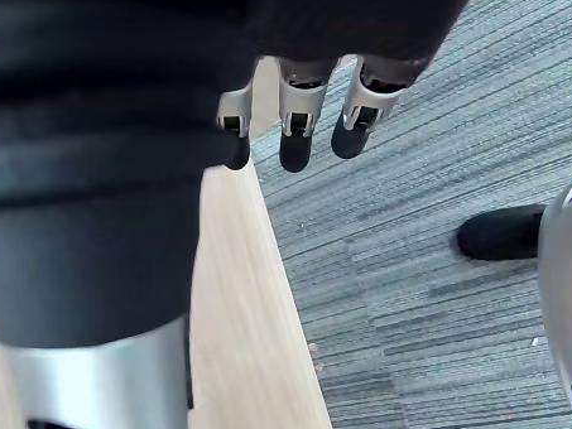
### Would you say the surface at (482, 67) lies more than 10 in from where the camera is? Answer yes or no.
yes

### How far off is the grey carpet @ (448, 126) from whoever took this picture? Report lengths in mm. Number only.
590

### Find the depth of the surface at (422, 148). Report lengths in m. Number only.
0.601

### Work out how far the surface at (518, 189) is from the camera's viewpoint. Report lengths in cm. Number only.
55.0

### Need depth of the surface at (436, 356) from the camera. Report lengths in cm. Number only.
56.5

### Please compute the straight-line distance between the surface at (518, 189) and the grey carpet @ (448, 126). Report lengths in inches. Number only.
5.0

